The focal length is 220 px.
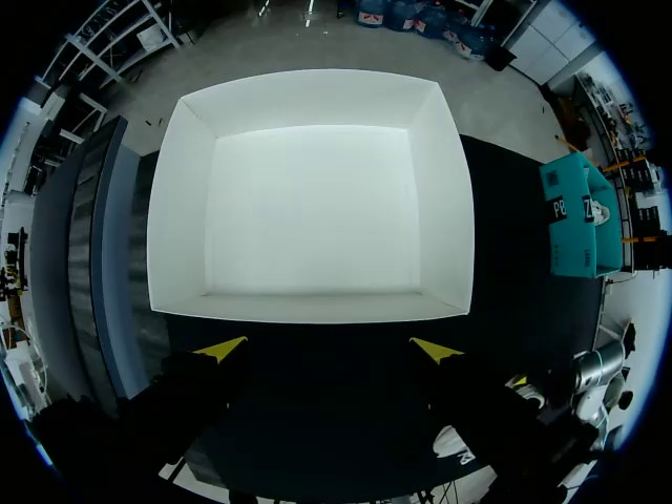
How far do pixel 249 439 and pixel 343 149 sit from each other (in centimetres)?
62.1

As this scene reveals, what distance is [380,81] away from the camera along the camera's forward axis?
230mm

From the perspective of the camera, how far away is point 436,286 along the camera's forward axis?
0.960ft

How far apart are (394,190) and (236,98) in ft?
0.971

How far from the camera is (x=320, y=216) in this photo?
0.346 metres

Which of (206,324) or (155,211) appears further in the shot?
(206,324)

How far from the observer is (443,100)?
0.210m

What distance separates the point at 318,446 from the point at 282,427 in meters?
0.092

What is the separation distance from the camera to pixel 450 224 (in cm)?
25.1

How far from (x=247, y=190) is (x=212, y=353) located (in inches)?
12.74

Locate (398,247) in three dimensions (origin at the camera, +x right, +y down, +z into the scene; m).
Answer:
(0.106, -0.017, 0.347)

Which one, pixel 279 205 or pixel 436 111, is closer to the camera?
pixel 436 111

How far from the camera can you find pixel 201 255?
330 millimetres

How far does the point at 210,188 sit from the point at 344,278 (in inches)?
11.28

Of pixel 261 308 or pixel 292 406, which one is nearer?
pixel 261 308

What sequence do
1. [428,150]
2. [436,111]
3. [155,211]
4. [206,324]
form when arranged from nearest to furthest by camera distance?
[155,211] < [436,111] < [428,150] < [206,324]

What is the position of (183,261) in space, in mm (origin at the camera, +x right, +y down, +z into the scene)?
(-222, 6, 276)

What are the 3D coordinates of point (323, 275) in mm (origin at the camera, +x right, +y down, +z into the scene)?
(-13, 28, 346)

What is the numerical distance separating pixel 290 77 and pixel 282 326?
1.238 ft

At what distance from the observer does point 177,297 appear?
0.255m

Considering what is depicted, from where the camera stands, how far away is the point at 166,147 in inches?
8.25

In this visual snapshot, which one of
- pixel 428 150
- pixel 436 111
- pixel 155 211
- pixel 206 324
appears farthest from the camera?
pixel 206 324

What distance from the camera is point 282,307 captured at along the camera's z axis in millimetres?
264
